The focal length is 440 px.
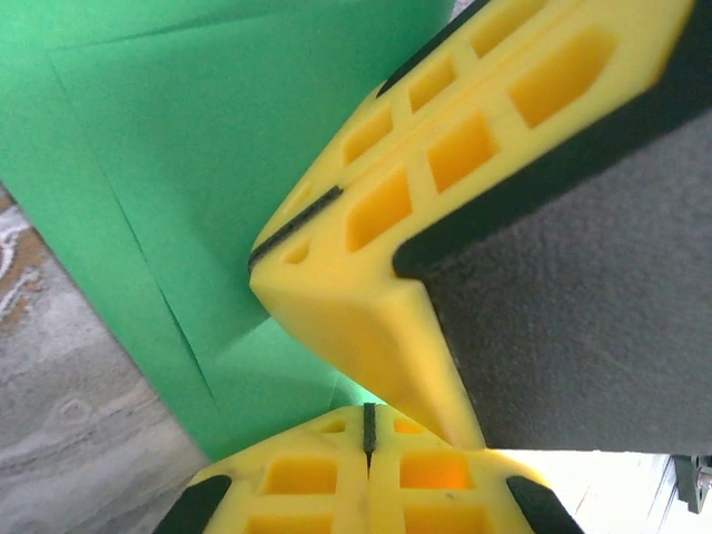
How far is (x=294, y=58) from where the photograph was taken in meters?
0.079

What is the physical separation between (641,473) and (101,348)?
0.915 feet

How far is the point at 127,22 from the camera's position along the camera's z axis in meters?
0.061

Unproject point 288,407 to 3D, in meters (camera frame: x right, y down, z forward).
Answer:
(-0.014, 0.027, 0.084)

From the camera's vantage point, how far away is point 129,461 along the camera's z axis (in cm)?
6.6

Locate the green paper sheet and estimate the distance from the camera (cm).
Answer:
(168,146), 6.6 cm

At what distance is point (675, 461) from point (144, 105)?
359 millimetres

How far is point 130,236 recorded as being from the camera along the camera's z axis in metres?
0.064

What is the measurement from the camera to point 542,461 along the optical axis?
0.156m

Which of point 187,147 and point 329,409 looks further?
point 329,409

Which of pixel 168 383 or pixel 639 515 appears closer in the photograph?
pixel 168 383

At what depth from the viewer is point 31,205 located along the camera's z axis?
0.056 meters

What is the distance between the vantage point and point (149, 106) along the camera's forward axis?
0.064 meters

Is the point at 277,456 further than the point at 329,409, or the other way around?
the point at 329,409

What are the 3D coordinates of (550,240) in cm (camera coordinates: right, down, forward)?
(1.5, -0.2, 3.5)

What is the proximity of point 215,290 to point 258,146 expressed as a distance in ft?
0.085

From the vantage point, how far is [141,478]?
0.220 feet

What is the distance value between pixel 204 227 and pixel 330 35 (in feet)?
0.147
